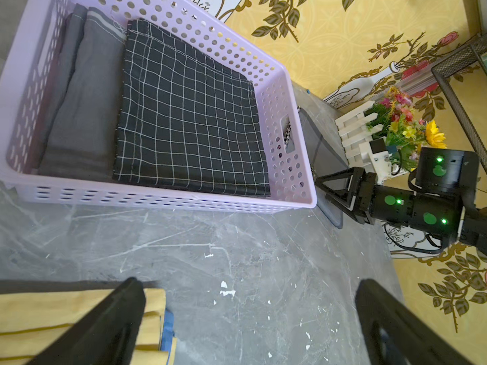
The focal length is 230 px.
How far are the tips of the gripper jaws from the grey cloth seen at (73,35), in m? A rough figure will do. 0.30 metres
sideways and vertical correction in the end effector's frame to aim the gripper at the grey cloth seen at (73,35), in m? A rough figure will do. 0.19 metres to the left, 0.10 metres up
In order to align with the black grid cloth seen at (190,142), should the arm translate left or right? left
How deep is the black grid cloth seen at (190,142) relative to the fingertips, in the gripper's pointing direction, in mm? 203 millimetres
